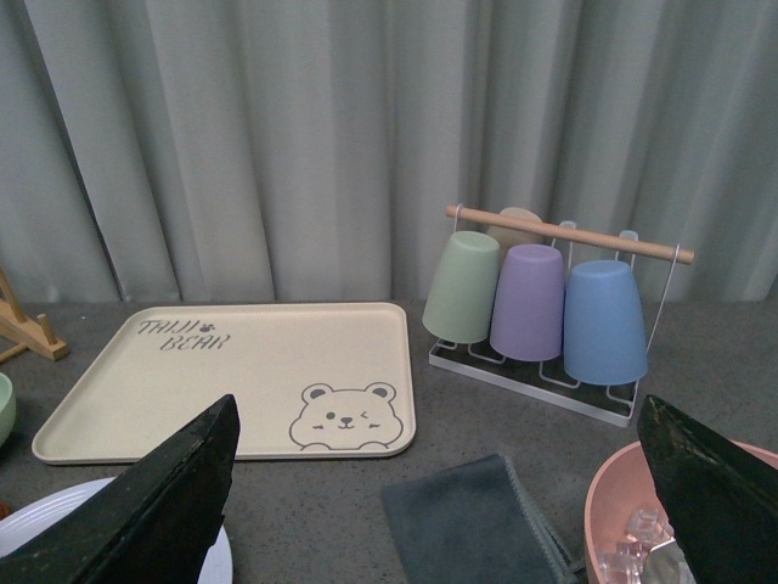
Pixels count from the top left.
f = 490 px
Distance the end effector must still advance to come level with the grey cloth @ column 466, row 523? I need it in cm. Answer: That'd be 17 cm.
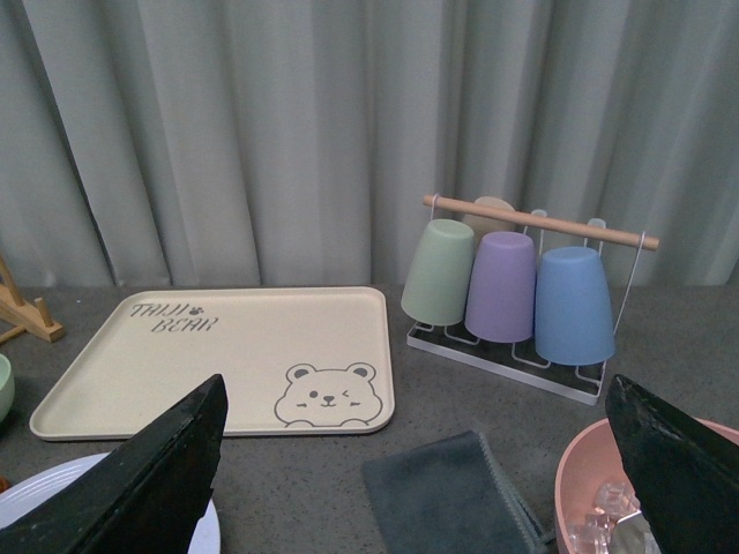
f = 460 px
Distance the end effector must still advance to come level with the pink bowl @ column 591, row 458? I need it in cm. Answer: That'd be 16 cm.
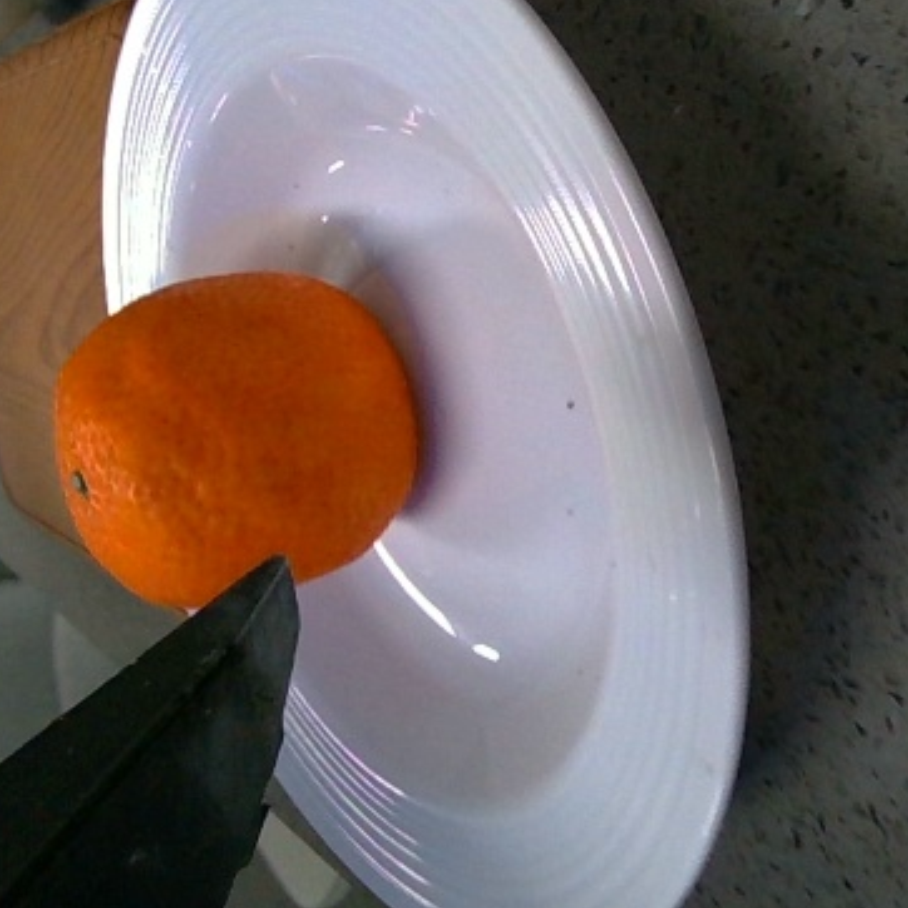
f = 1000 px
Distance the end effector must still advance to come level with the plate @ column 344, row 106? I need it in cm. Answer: That'd be 12 cm.
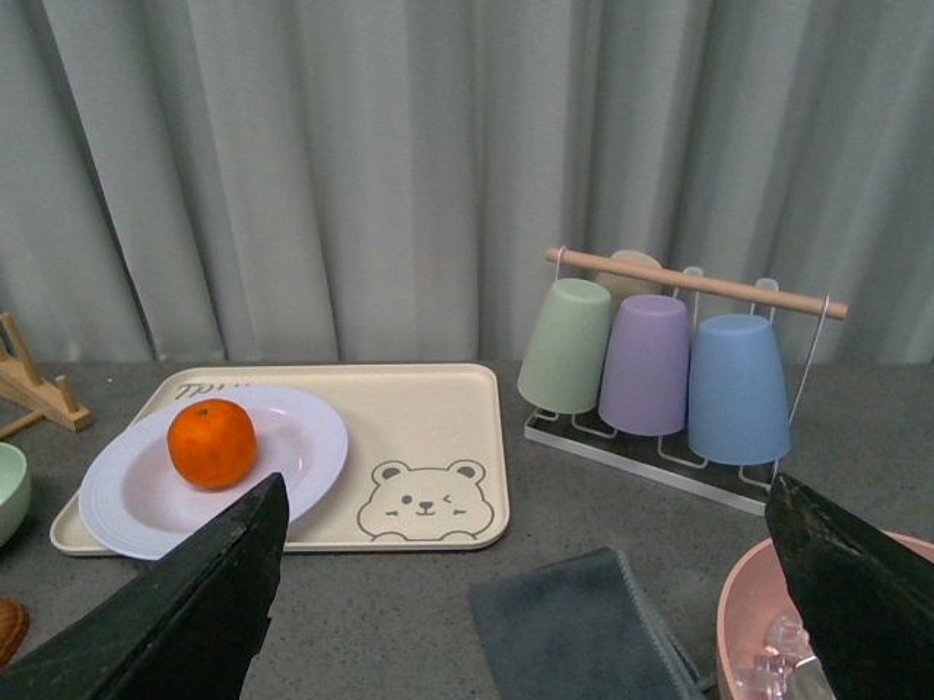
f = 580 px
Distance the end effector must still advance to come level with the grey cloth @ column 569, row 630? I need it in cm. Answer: That'd be 17 cm.
